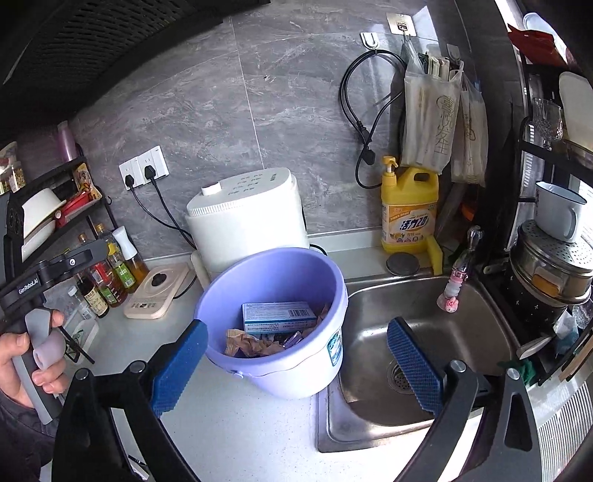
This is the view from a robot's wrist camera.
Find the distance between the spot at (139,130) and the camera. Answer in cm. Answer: Estimated at 44 centimetres.
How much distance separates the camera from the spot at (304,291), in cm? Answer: Its depth is about 36 centimetres.
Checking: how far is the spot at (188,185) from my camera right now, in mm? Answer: The depth is 539 millimetres.
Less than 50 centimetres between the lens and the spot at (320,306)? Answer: yes
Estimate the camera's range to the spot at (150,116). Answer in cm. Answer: It's roughly 42 centimetres from the lens.
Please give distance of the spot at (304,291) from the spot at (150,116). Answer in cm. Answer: 58 centimetres or so.
